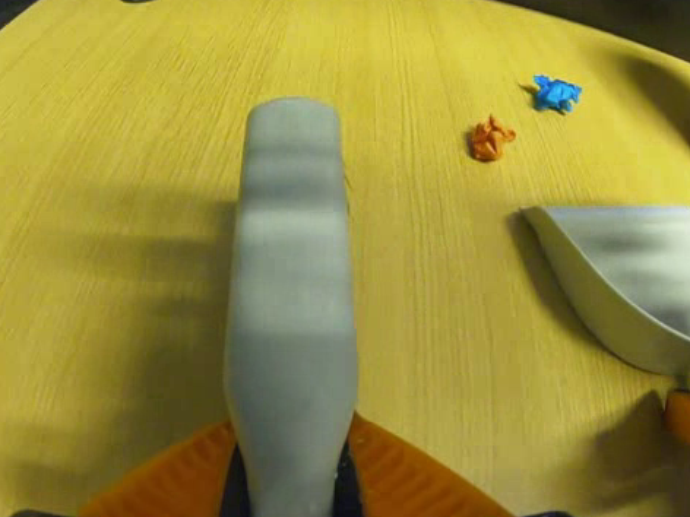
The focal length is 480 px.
From where the picture was taken, the surface at (x=645, y=21) is about 496 mm away.
The surface at (x=306, y=116) and the surface at (x=667, y=88) are 604 mm apart.
Along the camera's viewing axis, the surface at (x=377, y=380) is 222 mm out.
The estimated distance from the surface at (x=130, y=124) to the surface at (x=377, y=380) is 248 mm.
